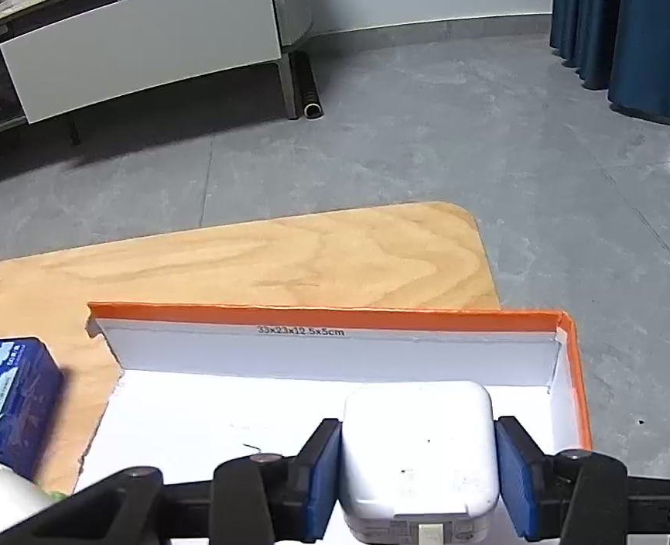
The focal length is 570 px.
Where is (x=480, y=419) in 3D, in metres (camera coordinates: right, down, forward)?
(0.034, 0.035, 0.131)

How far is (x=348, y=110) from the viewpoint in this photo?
138.6 centimetres

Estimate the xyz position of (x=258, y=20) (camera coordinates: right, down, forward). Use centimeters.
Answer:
(-17.5, -52.9, 113.4)

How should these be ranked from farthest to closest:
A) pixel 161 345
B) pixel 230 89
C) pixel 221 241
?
pixel 230 89 → pixel 221 241 → pixel 161 345

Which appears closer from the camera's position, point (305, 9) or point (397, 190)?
point (397, 190)

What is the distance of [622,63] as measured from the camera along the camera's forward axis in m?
1.16

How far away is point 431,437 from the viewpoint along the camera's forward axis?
12.9cm

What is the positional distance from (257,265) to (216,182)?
2.967ft

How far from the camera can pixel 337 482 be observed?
125mm

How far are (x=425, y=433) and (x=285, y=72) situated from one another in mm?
1287

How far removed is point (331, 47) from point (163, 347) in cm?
153.0

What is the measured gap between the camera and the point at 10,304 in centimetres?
38.0

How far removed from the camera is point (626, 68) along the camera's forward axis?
116.2 centimetres

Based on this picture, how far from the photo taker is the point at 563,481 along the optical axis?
97 millimetres

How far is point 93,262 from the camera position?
39.9 centimetres

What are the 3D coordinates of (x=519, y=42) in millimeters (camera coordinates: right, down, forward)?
(548, -714, 1612)

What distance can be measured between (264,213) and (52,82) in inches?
23.92

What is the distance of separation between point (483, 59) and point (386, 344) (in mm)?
1484

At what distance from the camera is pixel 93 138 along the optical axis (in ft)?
4.93

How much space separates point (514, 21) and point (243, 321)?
1.65 meters

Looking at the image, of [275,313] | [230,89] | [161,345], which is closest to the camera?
[275,313]

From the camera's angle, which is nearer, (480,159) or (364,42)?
(480,159)

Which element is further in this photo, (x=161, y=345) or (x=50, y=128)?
(x=50, y=128)
